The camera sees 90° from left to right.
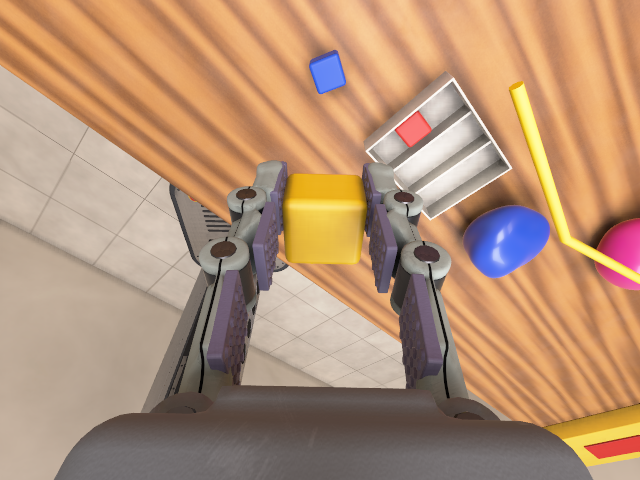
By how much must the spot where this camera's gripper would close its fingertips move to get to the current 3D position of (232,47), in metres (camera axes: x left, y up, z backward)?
(0.106, 0.213, -0.238)

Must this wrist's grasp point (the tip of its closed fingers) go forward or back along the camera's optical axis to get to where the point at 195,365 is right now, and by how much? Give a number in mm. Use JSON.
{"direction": "back", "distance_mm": 65}

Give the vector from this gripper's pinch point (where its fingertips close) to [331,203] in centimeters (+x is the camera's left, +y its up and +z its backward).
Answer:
(-0.3, -0.1, 0.9)

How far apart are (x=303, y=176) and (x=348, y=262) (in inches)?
1.76

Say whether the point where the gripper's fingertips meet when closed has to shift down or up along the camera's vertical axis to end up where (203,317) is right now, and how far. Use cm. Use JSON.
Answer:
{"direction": "down", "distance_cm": 3.7}

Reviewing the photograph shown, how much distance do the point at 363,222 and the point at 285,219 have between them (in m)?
0.033

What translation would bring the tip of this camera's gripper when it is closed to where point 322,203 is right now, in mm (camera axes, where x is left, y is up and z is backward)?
(1, -1, 9)

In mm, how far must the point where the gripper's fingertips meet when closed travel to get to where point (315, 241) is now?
17

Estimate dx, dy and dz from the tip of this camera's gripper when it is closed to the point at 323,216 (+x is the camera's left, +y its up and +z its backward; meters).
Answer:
(0.001, -0.006, 0.007)

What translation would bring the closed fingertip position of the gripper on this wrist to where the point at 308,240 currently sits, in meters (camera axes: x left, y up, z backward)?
(0.007, -0.016, -0.001)

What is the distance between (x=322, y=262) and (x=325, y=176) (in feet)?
0.130

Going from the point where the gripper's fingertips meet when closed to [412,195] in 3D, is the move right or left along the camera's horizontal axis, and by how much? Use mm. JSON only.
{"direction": "right", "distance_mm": 33}

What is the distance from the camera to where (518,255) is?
0.469m

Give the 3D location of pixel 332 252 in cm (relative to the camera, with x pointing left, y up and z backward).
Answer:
(-0.6, -0.6, -14.5)

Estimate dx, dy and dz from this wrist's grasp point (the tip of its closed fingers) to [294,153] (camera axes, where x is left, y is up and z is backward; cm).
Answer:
(3.9, 11.0, -32.4)

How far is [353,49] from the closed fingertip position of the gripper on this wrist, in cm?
31.9

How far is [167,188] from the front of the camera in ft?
4.485

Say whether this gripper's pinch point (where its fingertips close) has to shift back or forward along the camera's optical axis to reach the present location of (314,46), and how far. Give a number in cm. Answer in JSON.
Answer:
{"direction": "forward", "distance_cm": 23.6}

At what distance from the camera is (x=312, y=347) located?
85.21 inches

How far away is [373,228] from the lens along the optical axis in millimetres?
119
